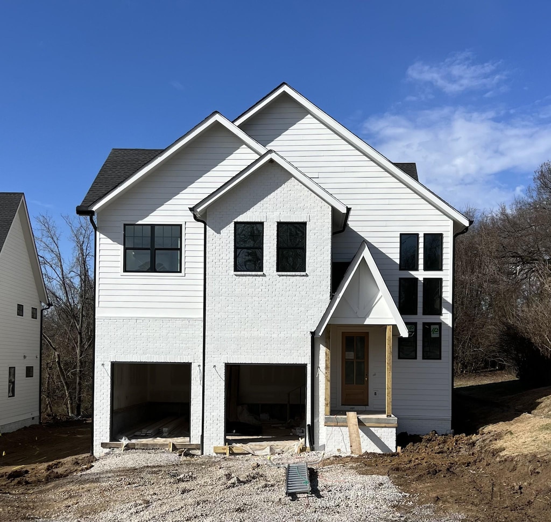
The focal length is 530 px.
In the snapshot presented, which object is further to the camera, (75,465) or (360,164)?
(360,164)

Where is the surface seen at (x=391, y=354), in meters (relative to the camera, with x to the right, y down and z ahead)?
(3.21, 2.60, 14.63)

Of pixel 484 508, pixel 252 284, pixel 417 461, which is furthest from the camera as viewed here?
pixel 252 284

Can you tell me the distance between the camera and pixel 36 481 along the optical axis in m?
12.6

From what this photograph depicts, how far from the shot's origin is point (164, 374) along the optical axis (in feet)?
64.6

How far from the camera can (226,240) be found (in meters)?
14.8

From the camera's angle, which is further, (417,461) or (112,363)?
(112,363)

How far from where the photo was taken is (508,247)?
111ft

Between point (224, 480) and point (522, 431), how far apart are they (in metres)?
7.92

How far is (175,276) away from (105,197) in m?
3.00

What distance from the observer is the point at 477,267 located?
35188 mm

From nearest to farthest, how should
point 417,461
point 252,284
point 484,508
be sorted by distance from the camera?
point 484,508 < point 417,461 < point 252,284

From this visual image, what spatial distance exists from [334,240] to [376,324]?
3528 millimetres

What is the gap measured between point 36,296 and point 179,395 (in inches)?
418

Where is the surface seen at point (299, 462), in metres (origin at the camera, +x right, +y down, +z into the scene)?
(0.60, 4.91, 12.89)

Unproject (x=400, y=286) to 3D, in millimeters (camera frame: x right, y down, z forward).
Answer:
(3892, 782, 16531)

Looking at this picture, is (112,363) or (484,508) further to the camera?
(112,363)

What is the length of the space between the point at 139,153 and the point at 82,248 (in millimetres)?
17109

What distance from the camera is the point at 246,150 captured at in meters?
16.0

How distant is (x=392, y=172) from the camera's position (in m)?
16.7

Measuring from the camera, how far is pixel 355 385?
629 inches

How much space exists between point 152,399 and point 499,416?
1188cm

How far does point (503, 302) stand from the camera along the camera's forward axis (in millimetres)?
25516
